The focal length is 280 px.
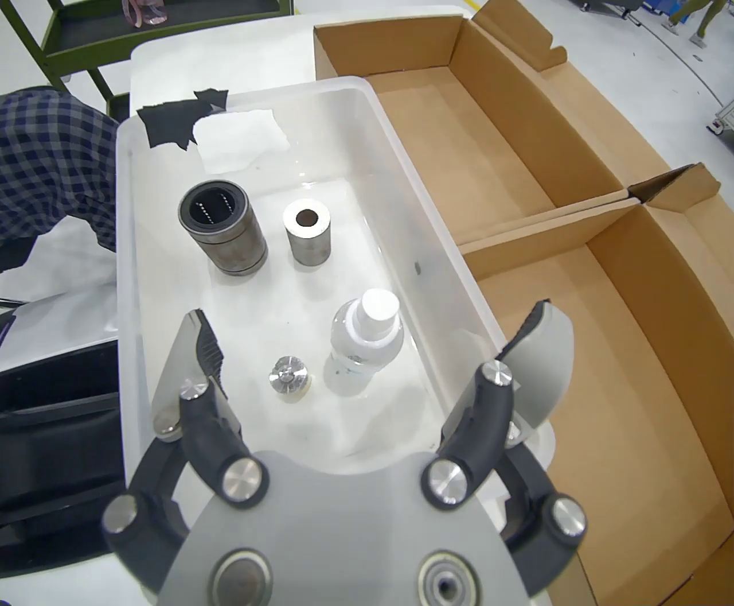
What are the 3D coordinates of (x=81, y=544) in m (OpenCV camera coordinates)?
(-0.422, 0.393, 0.370)

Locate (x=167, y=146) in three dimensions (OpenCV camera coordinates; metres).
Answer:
(-0.152, -0.118, 0.217)

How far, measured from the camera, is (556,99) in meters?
0.286

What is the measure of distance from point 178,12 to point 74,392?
106.9 centimetres

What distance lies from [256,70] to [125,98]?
3.449 feet

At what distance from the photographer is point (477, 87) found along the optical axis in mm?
357

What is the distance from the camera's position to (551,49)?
412 mm

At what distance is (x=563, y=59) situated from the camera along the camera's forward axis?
0.434 m

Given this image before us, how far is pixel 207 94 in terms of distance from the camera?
0.199m

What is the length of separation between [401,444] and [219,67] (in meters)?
0.522

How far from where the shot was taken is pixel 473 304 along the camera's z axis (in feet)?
0.505

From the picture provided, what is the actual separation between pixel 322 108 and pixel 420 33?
24.7 centimetres

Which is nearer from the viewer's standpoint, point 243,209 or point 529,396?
point 529,396

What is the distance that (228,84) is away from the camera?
36.2 cm

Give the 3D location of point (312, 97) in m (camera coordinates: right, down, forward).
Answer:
(-0.034, -0.160, 0.221)

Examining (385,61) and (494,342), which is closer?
(494,342)

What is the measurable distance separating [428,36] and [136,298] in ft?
1.506

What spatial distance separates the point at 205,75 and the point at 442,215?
381 mm

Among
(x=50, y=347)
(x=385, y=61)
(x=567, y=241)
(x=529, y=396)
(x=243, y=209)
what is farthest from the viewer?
(x=50, y=347)

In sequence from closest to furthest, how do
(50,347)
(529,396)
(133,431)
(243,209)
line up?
(529,396) → (133,431) → (243,209) → (50,347)

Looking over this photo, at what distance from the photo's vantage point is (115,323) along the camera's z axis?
457mm

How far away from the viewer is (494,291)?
0.264 meters

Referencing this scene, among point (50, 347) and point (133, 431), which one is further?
point (50, 347)
